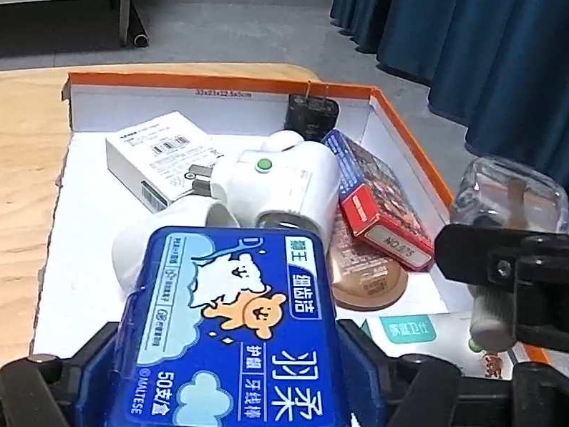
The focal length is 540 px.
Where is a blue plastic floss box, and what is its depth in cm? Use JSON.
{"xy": [226, 389], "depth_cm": 12.1}
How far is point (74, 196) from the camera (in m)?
0.32
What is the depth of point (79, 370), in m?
0.11
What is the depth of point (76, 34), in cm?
144.6
